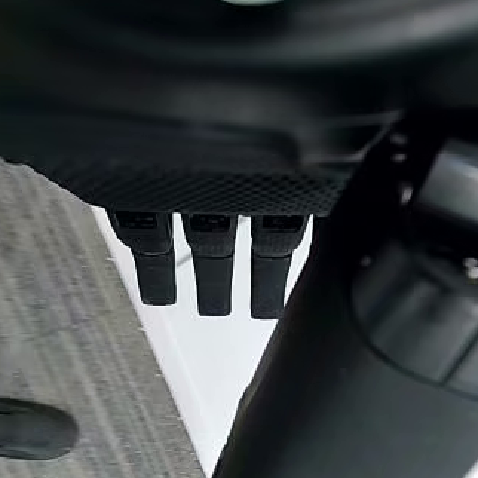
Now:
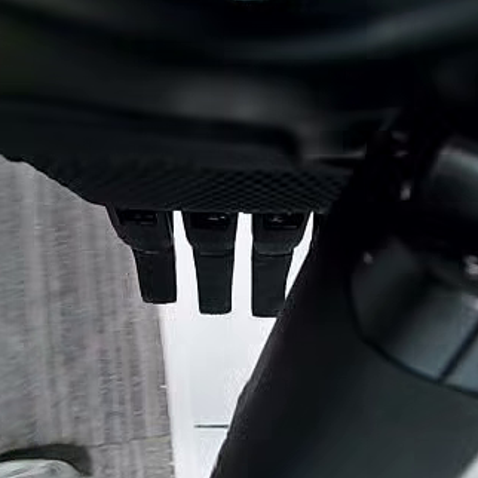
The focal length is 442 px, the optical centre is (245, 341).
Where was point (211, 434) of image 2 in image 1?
hidden
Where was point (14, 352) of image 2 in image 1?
out of view
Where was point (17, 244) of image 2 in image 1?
out of view
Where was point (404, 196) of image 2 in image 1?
on the gripper
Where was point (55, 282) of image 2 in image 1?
out of view
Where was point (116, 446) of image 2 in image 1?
[84, 322]
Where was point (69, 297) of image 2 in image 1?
out of view
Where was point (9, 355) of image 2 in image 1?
out of view
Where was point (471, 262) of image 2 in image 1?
on the gripper
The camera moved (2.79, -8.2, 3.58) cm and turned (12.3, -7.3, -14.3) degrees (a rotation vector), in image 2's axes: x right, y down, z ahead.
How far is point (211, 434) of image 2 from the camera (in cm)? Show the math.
Match in image 1: hidden, so can't triangulate
Depth ≈ 50.5 cm
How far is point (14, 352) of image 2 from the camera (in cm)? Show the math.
Match in image 1: out of view, so can't triangulate
Depth ≈ 59.0 cm
